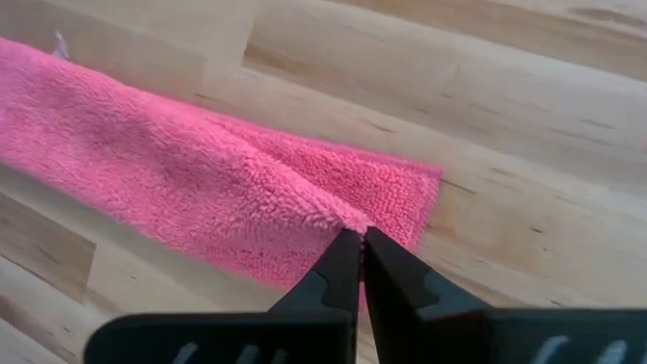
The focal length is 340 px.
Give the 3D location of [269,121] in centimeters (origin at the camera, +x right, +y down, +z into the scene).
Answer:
(-2.9, -3.2, 18.1)

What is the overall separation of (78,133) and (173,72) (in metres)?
0.06

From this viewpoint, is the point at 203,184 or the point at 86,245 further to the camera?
the point at 86,245

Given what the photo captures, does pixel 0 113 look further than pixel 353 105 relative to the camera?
Yes

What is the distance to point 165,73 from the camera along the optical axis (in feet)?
0.65

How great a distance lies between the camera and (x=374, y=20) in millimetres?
163

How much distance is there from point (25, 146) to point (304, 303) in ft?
0.75

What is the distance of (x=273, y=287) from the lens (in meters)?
0.17

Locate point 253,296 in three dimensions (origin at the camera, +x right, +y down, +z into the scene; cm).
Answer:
(-3.9, 6.4, 18.8)

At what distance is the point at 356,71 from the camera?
16.7 cm

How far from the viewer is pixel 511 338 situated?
0.115 feet

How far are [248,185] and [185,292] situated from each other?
9.0 cm

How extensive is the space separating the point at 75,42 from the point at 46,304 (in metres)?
0.18

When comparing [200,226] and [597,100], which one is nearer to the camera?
[597,100]

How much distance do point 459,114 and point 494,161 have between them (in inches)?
1.04

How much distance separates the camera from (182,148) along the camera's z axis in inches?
6.73

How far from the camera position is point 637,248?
0.443 ft

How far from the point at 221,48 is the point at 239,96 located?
2.9 cm

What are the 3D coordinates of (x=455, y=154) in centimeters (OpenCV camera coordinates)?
(6.1, -1.3, 15.5)

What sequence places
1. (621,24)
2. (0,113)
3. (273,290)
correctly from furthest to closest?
1. (0,113)
2. (273,290)
3. (621,24)

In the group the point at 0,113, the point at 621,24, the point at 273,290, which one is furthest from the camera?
the point at 0,113

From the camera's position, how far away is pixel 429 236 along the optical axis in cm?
15.9

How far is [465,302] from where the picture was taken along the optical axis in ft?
0.20
